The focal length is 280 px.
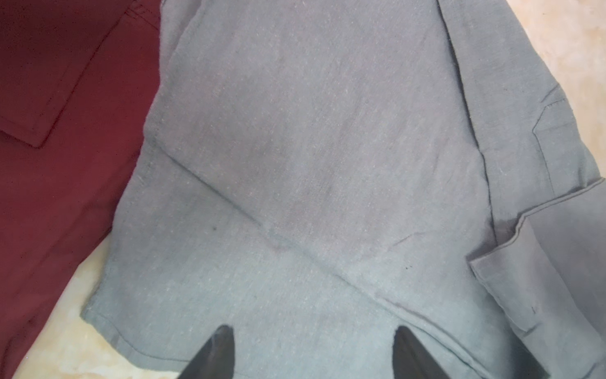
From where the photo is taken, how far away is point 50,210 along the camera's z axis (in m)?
0.141

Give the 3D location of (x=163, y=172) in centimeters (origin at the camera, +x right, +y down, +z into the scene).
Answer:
(-8.5, -1.0, 17.0)

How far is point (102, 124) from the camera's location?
5.94 inches

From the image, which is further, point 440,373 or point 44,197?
point 44,197

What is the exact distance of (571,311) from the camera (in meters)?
0.239

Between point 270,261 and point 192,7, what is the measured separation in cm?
16.0

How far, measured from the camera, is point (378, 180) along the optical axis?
21.5cm

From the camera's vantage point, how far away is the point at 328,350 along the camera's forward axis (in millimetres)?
207

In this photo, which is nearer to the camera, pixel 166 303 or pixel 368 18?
pixel 166 303

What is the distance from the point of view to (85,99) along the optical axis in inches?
6.08

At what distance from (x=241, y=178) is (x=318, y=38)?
0.113 m

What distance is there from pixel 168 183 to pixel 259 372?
137 millimetres

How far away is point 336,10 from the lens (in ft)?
0.677

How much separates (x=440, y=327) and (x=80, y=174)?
0.270 metres

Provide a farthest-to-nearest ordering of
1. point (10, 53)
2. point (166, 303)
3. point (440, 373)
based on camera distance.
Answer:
point (166, 303) → point (10, 53) → point (440, 373)

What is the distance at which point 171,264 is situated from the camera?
0.181 meters

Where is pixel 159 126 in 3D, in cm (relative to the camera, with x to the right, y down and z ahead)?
(-8.3, -3.5, 16.3)

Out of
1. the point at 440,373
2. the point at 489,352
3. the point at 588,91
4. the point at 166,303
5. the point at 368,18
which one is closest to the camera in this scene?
the point at 440,373

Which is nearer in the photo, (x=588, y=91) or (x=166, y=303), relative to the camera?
(x=166, y=303)

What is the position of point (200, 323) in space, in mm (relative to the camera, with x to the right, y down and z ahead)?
(-68, 83, 187)

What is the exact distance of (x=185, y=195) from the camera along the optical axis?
0.179m

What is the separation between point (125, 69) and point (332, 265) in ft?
0.579

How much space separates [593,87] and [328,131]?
0.299 m
